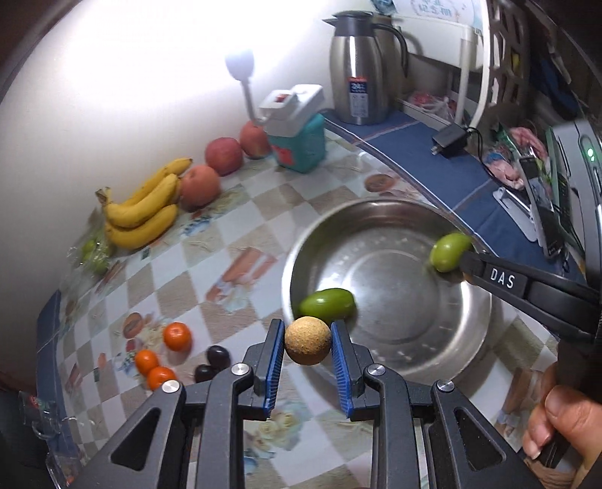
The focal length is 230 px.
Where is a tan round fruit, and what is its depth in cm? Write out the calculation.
Pixel: (306, 335)
Opposite edges: (307, 316), (307, 365)
Size in pixels = 365 - 316 = 49 px
Real size ~ 2.5 cm
Depth = focal length * real size / size in pixels = 230 * 2.5 / 49 = 11.7 cm
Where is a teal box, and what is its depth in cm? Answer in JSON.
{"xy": [300, 153], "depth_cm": 33.2}
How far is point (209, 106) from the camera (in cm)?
35.7
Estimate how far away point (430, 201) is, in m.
0.298
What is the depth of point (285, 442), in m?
0.182
